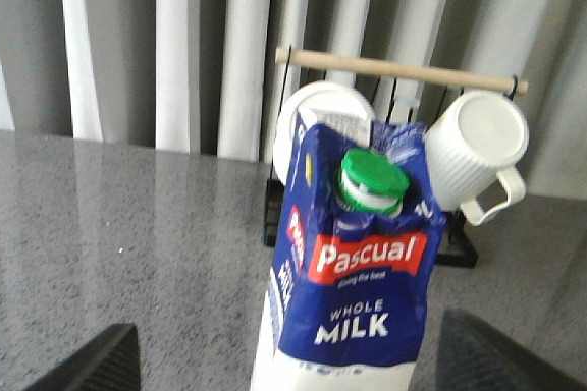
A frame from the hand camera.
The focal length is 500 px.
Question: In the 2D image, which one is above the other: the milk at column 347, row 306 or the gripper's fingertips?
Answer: The milk at column 347, row 306 appears above the gripper's fingertips in the 2D image.

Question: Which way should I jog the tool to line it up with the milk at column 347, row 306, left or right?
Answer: Going by the photo, right.

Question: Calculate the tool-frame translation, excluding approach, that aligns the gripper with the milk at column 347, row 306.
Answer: It's 22mm to the right and 39mm down.

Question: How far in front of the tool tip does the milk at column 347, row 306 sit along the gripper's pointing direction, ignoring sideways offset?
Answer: Estimated 94mm.

